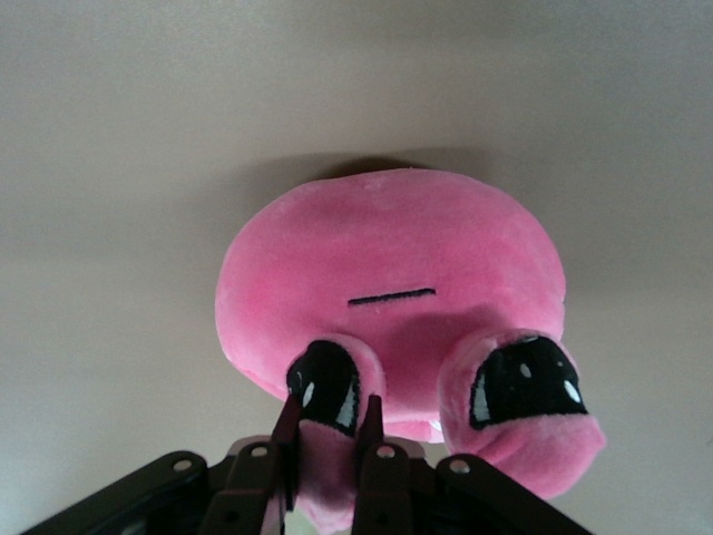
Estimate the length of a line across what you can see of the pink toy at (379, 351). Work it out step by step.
Actual span ≈ 14.1 cm
Edges: (255, 383), (563, 306)
Span in pixels = √((563 - 255)² + (383 - 306)²) = 317 px
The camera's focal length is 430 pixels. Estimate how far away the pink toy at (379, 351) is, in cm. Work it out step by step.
Depth = focal length · actual span / span in pixels = 430 · 14.1 / 317 = 19.1 cm
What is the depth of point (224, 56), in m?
0.236
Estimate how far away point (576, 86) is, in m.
0.251
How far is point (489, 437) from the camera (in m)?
0.135
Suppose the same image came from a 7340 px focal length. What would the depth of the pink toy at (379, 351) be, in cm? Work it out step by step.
Depth = focal length · actual span / span in pixels = 7340 · 14.1 / 317 = 326.5 cm
